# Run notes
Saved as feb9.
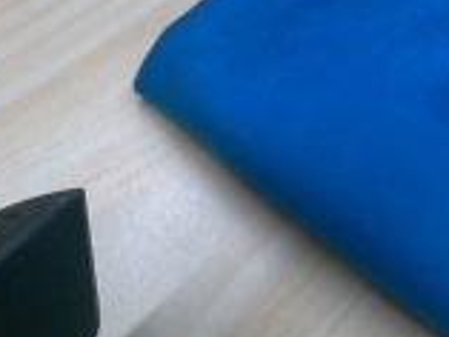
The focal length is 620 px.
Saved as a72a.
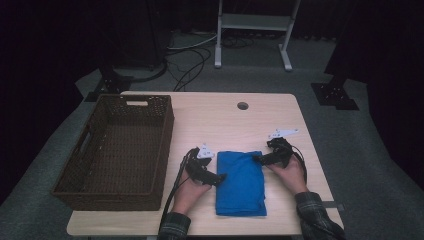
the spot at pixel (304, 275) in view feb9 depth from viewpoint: 4.4 in.
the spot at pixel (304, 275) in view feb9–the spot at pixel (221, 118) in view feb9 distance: 1.3 in.
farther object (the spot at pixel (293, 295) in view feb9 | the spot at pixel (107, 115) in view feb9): The spot at pixel (107, 115) in view feb9.
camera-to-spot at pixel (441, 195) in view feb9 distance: 4.1 in.
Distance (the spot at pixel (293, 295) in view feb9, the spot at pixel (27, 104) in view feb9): 2.7 in.
